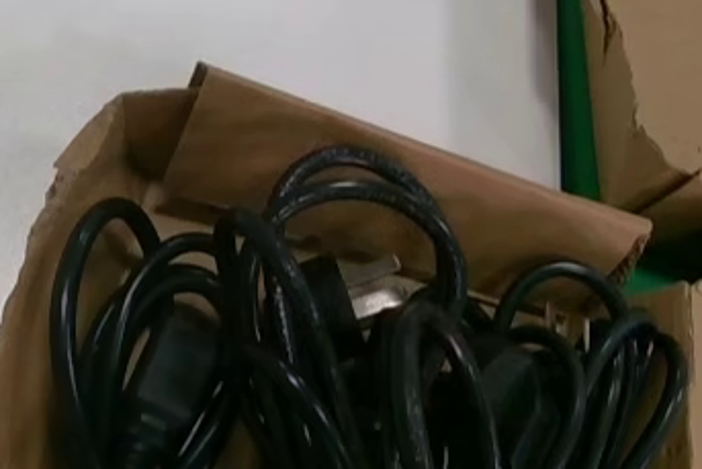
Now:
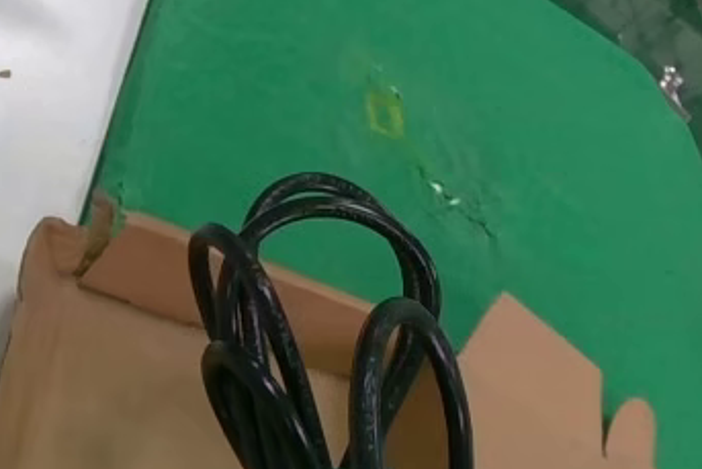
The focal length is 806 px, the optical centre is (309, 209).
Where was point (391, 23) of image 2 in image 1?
out of view
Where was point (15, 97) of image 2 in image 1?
out of view
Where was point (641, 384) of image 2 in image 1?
out of view
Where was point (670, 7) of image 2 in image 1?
out of view
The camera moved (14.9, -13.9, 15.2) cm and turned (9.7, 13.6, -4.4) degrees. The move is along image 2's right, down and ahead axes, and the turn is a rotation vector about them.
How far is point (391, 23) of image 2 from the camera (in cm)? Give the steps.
Same point in image 1: out of view, so can't triangulate
Depth: about 63.0 cm
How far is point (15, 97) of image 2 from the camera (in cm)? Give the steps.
Same point in image 1: out of view, so can't triangulate
Depth: about 39.7 cm
